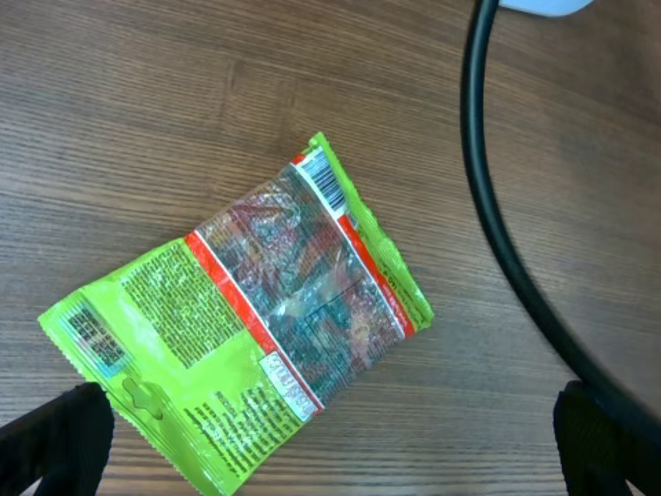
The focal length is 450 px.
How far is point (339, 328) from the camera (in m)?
0.259
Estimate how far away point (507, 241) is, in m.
0.323
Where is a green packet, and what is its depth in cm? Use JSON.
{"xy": [234, 325], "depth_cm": 24.7}
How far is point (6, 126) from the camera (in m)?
0.221
